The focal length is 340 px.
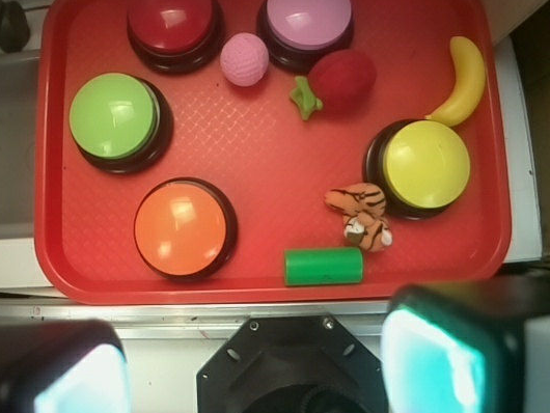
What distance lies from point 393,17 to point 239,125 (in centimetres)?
17.9

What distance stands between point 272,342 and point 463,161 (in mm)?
213

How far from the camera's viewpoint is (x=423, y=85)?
12.45 inches

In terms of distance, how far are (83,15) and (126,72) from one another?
0.248 ft

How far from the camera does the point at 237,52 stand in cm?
28.1

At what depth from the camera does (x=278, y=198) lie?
303 millimetres

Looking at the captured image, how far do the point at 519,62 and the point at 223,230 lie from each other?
1.131 feet

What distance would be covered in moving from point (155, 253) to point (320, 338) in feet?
0.49

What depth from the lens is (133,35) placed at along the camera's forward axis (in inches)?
11.51

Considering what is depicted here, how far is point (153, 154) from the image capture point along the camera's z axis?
29.3 centimetres

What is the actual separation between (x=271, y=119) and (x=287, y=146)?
29 millimetres

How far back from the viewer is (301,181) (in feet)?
1.00

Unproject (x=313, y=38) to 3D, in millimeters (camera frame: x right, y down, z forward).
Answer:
(33, -140, 288)

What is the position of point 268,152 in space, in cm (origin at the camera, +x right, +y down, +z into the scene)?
(-0.6, -4.8, 30.6)

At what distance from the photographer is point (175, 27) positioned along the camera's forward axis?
11.30 inches

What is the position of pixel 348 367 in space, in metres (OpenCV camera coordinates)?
(0.059, 0.130, 0.271)

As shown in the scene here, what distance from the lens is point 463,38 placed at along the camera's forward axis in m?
0.31

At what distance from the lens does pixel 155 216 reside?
26.9 cm
